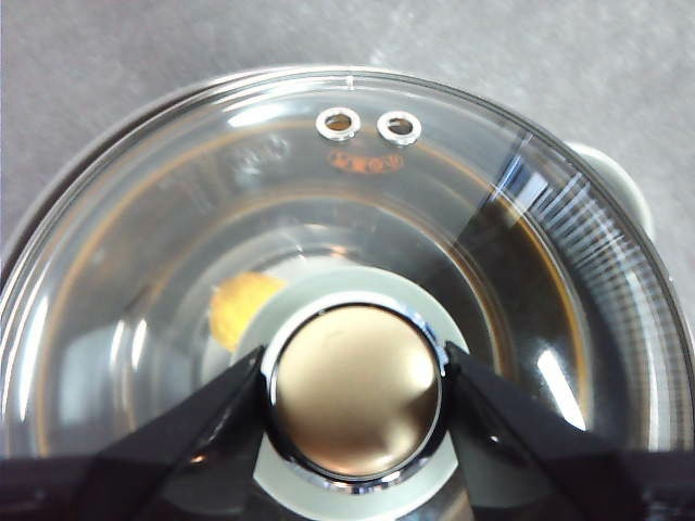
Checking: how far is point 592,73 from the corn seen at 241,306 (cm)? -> 33.4 centimetres
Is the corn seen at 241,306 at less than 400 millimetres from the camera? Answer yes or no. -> yes
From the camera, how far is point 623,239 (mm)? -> 171 millimetres
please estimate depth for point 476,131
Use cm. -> 18.4 centimetres
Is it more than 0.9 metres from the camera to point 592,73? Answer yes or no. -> no
